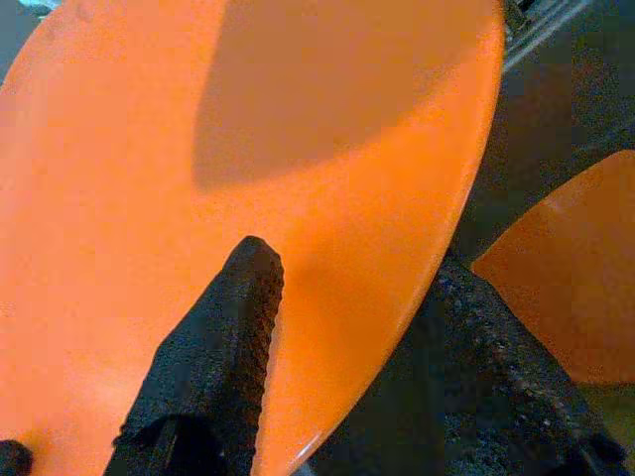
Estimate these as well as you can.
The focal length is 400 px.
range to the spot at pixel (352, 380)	88 millimetres
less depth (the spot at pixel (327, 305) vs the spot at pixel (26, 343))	The spot at pixel (327, 305)
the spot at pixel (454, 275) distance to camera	80 millimetres
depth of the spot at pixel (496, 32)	94 millimetres
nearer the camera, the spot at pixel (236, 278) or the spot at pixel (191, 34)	The spot at pixel (236, 278)
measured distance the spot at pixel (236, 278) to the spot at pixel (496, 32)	83 millimetres
